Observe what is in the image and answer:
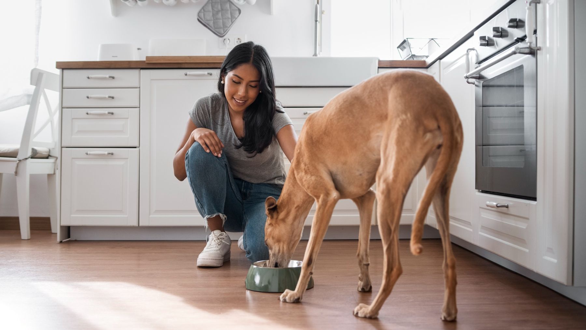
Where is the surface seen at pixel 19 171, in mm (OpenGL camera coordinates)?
(-1736, -41, -2783)

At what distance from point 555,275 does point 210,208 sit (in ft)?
4.29

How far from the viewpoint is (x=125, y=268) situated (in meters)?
1.88

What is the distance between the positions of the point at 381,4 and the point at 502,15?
2.15m

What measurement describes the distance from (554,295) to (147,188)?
7.06ft

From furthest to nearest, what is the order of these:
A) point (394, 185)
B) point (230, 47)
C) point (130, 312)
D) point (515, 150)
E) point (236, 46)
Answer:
point (230, 47) → point (236, 46) → point (515, 150) → point (130, 312) → point (394, 185)

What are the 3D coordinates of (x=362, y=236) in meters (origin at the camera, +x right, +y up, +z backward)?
(0.23, -0.23, -1.42)

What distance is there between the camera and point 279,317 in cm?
119

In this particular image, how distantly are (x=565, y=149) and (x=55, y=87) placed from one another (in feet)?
10.1

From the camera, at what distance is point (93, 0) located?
3557 mm

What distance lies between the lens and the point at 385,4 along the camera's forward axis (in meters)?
3.62

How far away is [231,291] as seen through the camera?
4.90 ft

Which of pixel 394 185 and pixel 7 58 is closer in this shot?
pixel 394 185

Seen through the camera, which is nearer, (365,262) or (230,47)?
(365,262)

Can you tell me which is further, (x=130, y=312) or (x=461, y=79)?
(x=461, y=79)

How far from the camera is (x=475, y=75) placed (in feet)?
5.98

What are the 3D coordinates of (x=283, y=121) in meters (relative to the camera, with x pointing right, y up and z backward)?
(-0.04, 0.19, -1.91)

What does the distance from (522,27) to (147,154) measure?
2085mm

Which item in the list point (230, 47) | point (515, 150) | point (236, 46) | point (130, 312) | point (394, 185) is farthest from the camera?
point (230, 47)

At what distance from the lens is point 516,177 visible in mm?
1503

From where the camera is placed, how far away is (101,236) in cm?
278

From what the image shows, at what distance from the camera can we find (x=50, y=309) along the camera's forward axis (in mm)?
1283

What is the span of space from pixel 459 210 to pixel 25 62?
3.49m
